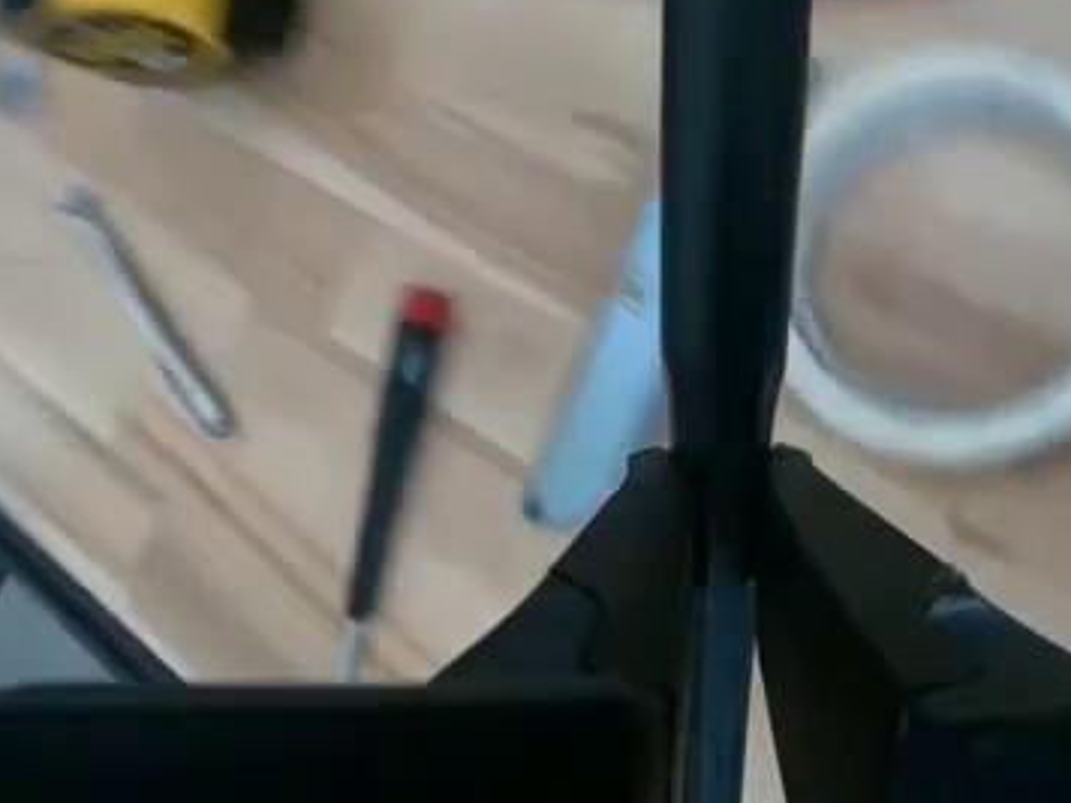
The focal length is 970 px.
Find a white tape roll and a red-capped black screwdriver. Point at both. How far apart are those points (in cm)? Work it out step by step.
White tape roll: pixel (904, 100), depth ~ 26.1 cm
Red-capped black screwdriver: pixel (428, 308), depth ~ 31.5 cm
Gap in the image plane ~ 14.9 cm
Depth gap = 31.5 - 26.1 = 5.4 cm
Total distance = sqrt(gap in the image plane**2 + depth gap**2) = sqrt(14.9**2 + 5.4**2) = 15.8 cm
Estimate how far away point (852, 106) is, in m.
0.27
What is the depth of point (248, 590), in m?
0.34
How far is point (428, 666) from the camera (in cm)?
31.0
